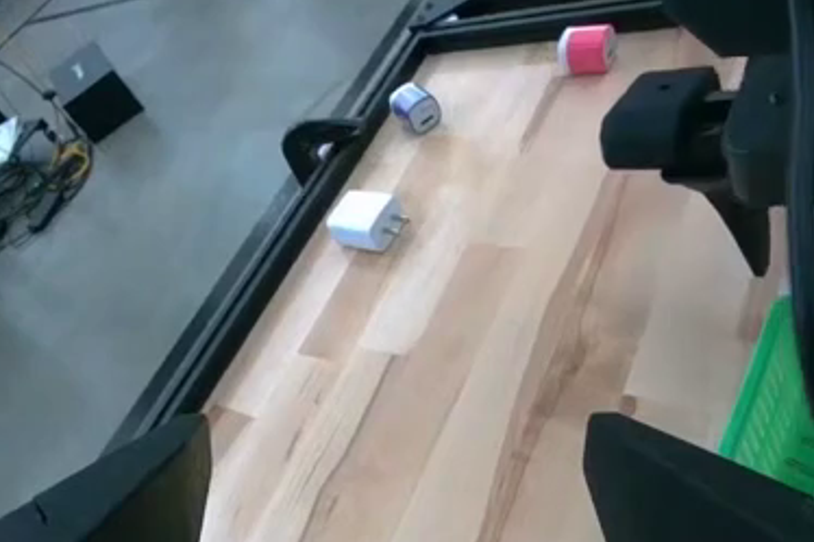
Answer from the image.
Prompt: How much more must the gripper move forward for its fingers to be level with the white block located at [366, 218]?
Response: 41.2 cm

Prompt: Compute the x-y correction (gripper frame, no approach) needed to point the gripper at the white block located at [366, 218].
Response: 1.0 cm to the right, 5.4 cm down

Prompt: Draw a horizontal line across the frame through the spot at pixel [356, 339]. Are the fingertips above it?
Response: no

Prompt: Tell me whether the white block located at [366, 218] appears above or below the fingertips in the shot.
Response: above

